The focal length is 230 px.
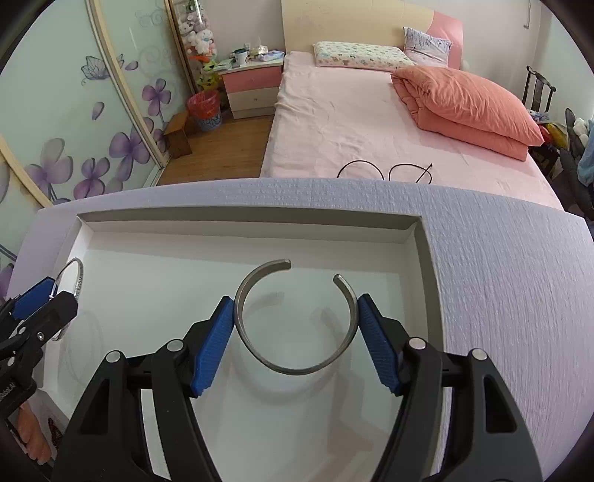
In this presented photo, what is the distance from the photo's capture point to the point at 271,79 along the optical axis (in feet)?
4.318

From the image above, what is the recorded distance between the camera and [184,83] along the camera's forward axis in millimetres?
1441

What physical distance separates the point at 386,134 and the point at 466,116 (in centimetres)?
34.9

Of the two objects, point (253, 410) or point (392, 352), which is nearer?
point (392, 352)

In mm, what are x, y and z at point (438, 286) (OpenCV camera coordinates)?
(79, 25, 107)

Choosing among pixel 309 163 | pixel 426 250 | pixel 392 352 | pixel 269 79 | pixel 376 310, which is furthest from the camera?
pixel 269 79

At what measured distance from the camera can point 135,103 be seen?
952 mm

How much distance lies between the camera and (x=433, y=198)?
0.181 meters

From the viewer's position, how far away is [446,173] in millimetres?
603

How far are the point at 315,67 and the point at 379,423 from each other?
5.046ft

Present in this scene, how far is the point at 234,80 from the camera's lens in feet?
4.317

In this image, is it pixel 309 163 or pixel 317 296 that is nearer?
pixel 317 296

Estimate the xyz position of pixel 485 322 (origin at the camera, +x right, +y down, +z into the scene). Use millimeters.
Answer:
(143, 62, 120)

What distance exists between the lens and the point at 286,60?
1.216 m

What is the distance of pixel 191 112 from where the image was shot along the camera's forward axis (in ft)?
4.593

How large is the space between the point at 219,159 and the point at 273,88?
2.165ft

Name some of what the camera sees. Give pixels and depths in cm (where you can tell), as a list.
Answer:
- open grey metal cuff [238, 315]: 11.3 cm
- lilac table cover [501, 278]

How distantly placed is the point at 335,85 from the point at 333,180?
106.8cm
